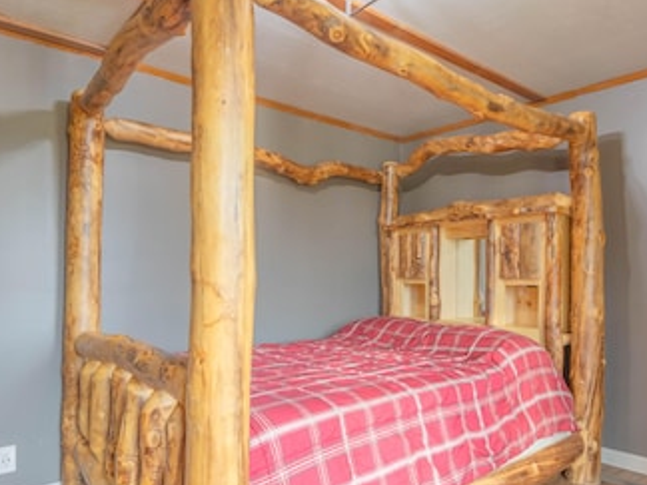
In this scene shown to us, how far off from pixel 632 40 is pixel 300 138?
2021 mm

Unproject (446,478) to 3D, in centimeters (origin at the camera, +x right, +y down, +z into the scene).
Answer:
(49, 94, 192)

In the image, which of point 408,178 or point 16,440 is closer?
point 16,440

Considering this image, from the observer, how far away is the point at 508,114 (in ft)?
7.90

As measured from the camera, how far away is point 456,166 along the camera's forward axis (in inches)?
148

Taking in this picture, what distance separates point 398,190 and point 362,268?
679 mm

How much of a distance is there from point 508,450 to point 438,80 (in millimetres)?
1639

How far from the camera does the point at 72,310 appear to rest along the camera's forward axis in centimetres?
247

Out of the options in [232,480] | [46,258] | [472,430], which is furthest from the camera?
[46,258]

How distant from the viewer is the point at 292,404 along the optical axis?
1.68 metres

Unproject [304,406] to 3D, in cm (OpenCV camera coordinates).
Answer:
(-6, 56, 168)

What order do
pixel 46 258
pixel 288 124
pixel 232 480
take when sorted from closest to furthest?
pixel 232 480, pixel 46 258, pixel 288 124

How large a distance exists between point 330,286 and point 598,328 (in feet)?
5.74

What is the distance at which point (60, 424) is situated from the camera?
97.9 inches

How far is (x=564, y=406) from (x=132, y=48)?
8.50 feet

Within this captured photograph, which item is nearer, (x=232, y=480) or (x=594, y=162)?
(x=232, y=480)

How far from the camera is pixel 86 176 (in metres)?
2.52

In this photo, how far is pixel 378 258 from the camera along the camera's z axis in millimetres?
3939

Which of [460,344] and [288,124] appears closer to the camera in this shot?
[460,344]

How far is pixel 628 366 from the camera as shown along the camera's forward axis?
283cm

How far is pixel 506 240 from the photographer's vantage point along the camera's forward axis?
3042 mm

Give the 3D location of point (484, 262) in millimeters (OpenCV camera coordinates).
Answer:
(1080, 146, 3331)

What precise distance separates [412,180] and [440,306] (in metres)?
1.12
